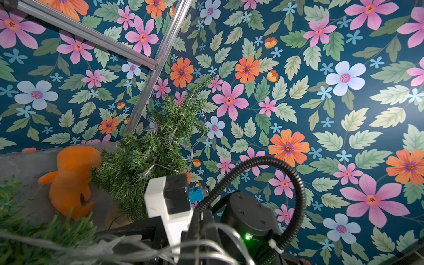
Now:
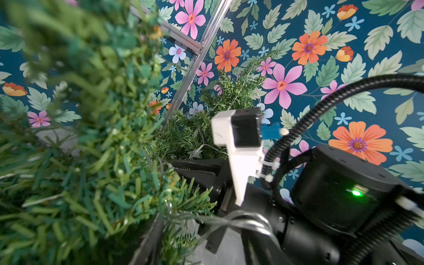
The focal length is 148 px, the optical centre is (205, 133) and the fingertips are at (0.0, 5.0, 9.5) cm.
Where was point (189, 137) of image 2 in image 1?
[138, 159]
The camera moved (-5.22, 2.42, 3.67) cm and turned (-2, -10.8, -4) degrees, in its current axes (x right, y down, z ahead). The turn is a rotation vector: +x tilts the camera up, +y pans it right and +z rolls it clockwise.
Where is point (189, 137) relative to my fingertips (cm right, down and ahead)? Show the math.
Match in image 1: (138, 159)
Lens distortion: small
With the camera's turn undone = (138, 159) rotated by (2, 10.8, 4) degrees = (168, 149)
Shift in x = 168 - 189 = -21 px
Pixels from centre = 168 - 205 = -37 px
Depth = (focal length * move right - pixels from centre * move ahead) / shift = (148 * (-5.22) - (-37) * 3.67) / (-21) = (-772.56 - (-135.79)) / (-21) = -636.77 / (-21) = 30.3 cm
Right of the camera = (x - centre x) * depth / focal length = (189 - 205) * 30.3 / 148 = -3.3 cm
Down from the camera = (y - centre y) * depth / focal length = (137 - 133) * 30.3 / 148 = 0.8 cm
From the fingertips = (right, down, depth) - fingertips = (-3.3, 0.8, 30.3) - (0.0, 5.0, 9.5) = (-3.3, -4.2, 20.8) cm
Between the fingers? no
